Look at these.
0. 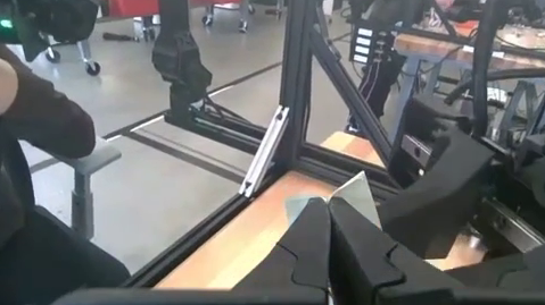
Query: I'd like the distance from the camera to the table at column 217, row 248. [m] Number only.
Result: 0.47
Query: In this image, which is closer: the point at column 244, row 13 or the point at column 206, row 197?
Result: point at column 206, row 197
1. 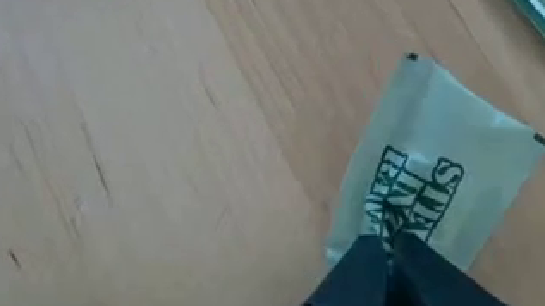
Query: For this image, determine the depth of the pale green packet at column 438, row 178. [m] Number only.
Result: 0.10
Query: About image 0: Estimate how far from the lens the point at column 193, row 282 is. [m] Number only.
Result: 0.42
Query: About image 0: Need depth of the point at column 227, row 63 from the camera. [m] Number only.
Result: 4.14
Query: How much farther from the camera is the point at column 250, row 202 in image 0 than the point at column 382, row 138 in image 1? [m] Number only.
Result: 0.45
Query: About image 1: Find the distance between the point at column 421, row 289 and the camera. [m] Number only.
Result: 0.08
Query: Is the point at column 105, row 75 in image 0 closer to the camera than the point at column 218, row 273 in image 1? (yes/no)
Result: no
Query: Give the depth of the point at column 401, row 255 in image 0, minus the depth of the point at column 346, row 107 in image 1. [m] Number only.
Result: -0.04
